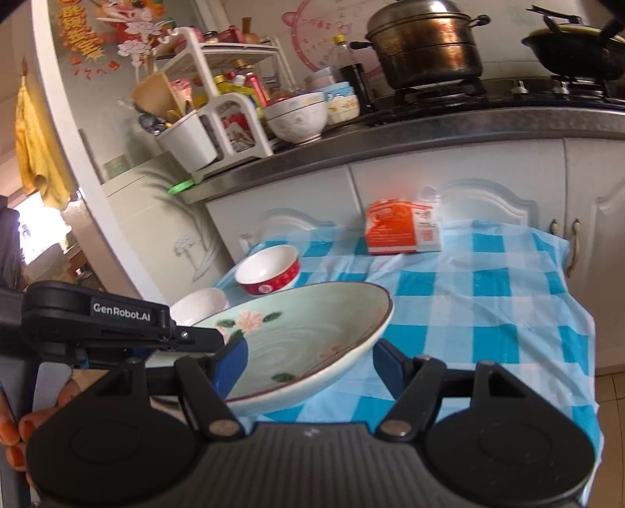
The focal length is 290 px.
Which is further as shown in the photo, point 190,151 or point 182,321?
point 190,151

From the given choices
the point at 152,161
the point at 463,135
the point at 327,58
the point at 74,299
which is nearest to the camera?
the point at 74,299

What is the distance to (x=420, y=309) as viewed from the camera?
36.1 centimetres

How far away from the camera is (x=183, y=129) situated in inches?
20.86

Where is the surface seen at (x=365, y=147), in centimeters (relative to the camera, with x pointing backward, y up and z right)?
(-46.0, 21.6, 9.3)

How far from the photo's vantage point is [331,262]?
53.0 cm

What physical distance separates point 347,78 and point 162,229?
0.637 meters

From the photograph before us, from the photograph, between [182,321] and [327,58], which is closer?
[182,321]

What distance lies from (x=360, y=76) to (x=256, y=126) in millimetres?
324

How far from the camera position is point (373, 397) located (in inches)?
10.93

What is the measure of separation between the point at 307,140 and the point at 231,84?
21.2cm

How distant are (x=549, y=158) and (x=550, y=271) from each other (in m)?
0.202

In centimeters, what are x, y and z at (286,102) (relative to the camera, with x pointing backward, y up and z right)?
(-47.4, 31.8, -4.6)

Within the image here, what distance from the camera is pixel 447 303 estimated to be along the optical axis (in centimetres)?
35.0

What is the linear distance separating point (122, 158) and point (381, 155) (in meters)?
0.630

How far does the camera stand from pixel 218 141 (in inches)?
22.94

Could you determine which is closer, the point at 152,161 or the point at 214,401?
the point at 214,401

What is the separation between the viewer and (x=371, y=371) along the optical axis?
0.307m

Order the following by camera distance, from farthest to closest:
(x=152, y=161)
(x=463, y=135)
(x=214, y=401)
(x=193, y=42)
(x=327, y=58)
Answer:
(x=327, y=58)
(x=152, y=161)
(x=193, y=42)
(x=463, y=135)
(x=214, y=401)

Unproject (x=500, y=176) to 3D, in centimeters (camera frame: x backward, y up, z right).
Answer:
(-40.2, 16.7, 32.6)

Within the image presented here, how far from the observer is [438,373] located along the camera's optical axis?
0.079 metres

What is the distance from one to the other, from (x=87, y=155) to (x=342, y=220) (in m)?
0.630

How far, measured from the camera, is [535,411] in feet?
0.162
